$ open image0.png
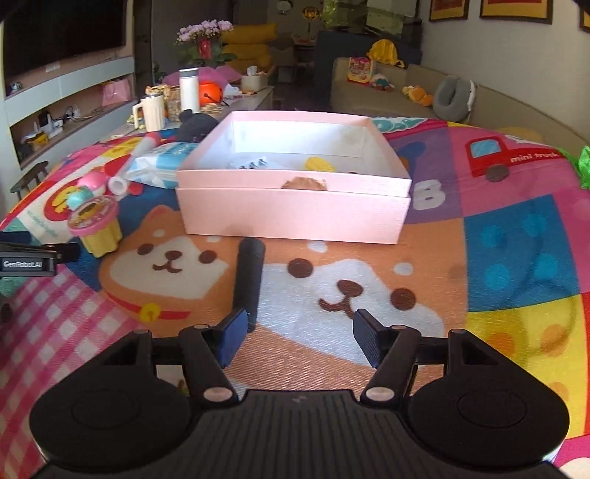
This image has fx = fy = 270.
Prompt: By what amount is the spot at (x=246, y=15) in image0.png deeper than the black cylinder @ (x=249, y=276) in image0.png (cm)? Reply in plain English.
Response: by 392.6 cm

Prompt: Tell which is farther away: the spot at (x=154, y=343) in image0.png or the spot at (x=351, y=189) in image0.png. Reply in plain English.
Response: That would be the spot at (x=351, y=189) in image0.png.

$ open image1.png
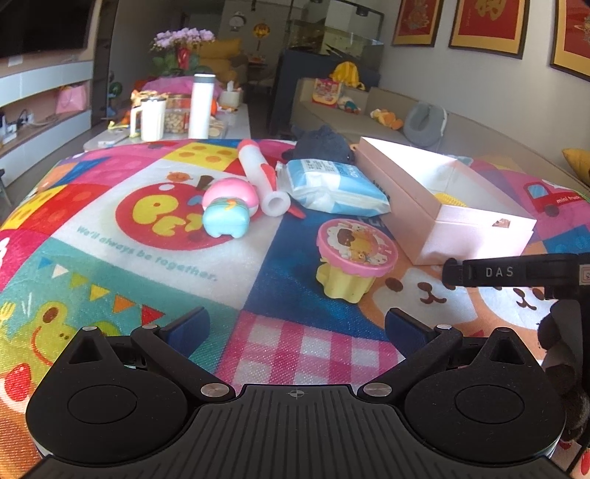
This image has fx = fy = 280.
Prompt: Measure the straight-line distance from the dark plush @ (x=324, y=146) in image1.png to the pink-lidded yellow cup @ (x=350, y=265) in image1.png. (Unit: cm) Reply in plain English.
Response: About 21.5 cm apart.

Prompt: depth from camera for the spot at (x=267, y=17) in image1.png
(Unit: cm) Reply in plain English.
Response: The camera is 418.8 cm from the spot at (x=267, y=17) in image1.png.

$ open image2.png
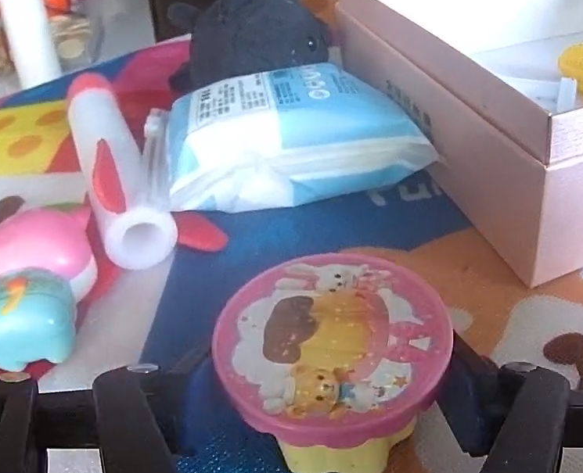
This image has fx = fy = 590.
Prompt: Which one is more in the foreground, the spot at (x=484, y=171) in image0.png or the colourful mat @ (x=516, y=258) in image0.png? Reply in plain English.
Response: That's the colourful mat @ (x=516, y=258) in image0.png.

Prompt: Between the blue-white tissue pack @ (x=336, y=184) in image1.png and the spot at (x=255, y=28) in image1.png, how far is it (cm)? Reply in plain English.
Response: Around 598.5 cm, point to point.

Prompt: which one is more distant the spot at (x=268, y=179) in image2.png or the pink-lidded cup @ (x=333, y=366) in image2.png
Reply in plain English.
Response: Looks like the spot at (x=268, y=179) in image2.png.

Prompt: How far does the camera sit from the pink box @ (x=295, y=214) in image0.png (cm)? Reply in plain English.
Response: 23.0 cm from the camera.

